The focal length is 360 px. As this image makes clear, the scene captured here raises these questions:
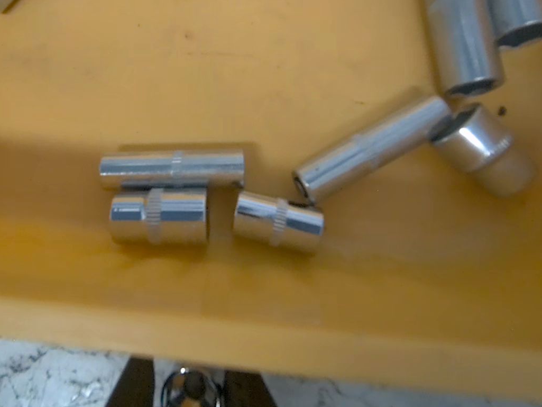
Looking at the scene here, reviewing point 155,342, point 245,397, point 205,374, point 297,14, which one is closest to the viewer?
point 155,342

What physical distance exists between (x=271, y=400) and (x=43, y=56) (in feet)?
0.43

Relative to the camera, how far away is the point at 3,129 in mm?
114

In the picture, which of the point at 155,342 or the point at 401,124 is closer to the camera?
the point at 155,342

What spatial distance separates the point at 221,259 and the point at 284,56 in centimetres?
6.9

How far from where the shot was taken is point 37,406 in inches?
4.20

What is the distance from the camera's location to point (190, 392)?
0.342 ft

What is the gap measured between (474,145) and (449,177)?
0.01m

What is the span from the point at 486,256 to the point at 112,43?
0.14 m

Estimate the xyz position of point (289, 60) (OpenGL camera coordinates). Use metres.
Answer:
(0.006, 0.047, -0.126)

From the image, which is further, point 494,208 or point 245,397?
point 494,208

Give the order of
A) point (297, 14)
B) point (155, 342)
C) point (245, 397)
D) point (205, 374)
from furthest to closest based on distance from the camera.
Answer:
1. point (297, 14)
2. point (205, 374)
3. point (245, 397)
4. point (155, 342)

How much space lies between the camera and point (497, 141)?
0.12 metres

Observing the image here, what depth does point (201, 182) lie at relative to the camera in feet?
0.36

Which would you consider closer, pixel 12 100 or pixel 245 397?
pixel 245 397

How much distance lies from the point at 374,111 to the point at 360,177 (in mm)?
24

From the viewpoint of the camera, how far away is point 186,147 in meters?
0.12

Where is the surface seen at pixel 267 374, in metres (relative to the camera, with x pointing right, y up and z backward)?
(-0.002, -0.048, -0.114)

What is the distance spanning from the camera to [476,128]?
0.11 meters

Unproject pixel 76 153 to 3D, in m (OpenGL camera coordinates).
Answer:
(-0.070, 0.017, -0.116)

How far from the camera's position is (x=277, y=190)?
121 millimetres

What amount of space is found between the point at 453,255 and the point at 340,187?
39 mm

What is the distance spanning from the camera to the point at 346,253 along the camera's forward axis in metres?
0.12
